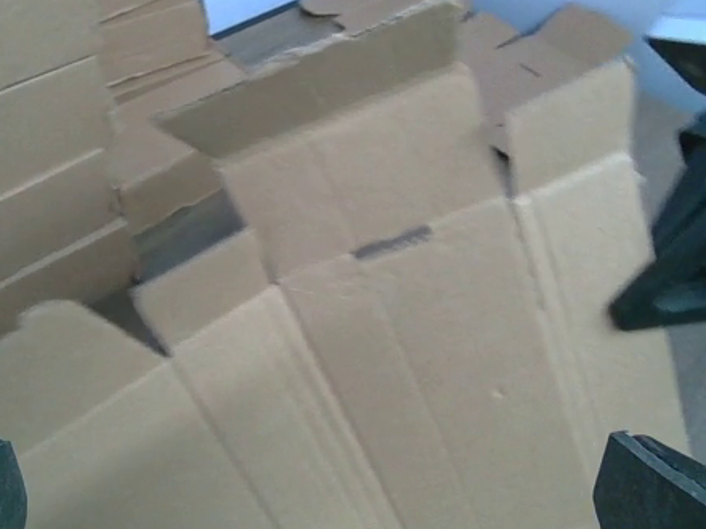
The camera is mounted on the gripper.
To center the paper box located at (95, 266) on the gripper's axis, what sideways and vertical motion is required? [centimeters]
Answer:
Left by 14.8 cm / down by 12.5 cm
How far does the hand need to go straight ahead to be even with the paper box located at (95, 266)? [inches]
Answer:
12.6 in
